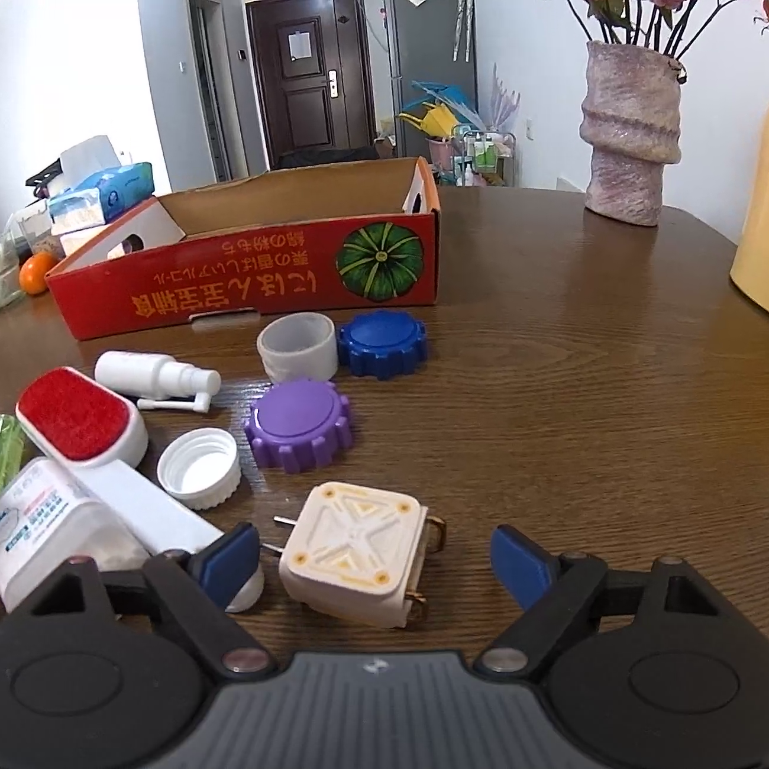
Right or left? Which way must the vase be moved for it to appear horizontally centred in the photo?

left

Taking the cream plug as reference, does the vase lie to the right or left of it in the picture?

right

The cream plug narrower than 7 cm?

Yes.

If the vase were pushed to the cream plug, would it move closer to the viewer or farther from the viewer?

closer

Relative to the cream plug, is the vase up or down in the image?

up

